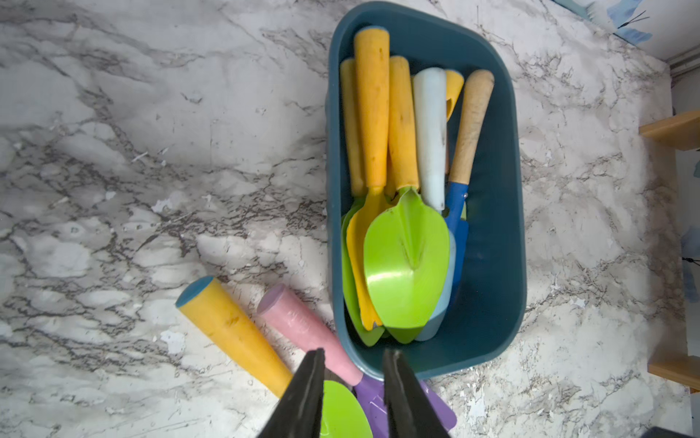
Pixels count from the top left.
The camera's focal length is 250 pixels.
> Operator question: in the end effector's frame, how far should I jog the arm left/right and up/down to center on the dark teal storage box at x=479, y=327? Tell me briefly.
Go 11.0 centimetres right and 8.3 centimetres down.
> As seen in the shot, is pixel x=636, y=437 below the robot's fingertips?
Yes.
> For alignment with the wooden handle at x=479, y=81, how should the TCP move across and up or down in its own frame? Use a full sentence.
It's 10.7 centimetres right and 9.5 centimetres up in the gripper's frame.
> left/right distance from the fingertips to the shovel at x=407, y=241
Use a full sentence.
The left/right displacement of the shovel at x=407, y=241 relative to the tool tip is 4.0 centimetres right.
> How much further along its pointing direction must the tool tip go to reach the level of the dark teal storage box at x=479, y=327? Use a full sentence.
The forward offset of the dark teal storage box at x=479, y=327 from the gripper's fingertips along the tool axis is 8.9 centimetres.
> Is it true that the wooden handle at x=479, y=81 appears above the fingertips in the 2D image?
Yes.
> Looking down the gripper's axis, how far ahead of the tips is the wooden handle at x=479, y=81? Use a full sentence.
To be level with the wooden handle at x=479, y=81, the gripper must still advance 17.2 centimetres.
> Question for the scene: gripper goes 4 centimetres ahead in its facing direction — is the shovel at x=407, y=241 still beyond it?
Yes.
